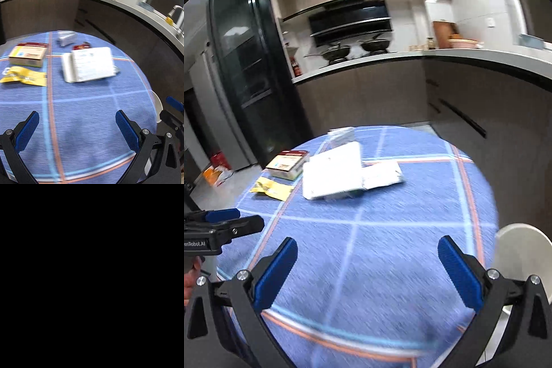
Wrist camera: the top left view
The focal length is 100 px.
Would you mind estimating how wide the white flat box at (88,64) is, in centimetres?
~7.8 centimetres
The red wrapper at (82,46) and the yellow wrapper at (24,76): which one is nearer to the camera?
The yellow wrapper
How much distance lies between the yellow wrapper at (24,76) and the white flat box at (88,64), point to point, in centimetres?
~15.2 centimetres
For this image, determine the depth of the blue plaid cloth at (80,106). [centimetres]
~20.5 centimetres
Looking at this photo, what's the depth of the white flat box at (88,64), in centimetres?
~22.1 centimetres
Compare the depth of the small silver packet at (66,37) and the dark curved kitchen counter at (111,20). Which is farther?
The dark curved kitchen counter
